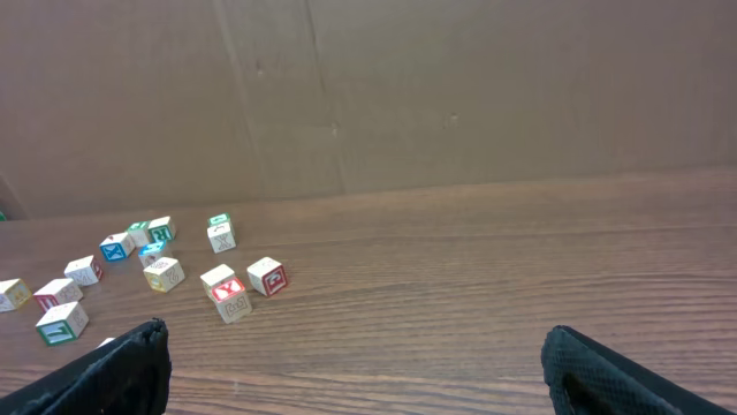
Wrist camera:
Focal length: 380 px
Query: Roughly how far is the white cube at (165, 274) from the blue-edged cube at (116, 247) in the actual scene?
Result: The white cube at (165, 274) and the blue-edged cube at (116, 247) are 0.158 meters apart.
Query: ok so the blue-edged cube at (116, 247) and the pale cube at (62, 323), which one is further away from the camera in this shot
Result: Measured from the camera, the farther of the blue-edged cube at (116, 247) and the pale cube at (62, 323) is the blue-edged cube.
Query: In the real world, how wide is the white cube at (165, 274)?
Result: The physical width of the white cube at (165, 274) comes out to 0.043 meters.
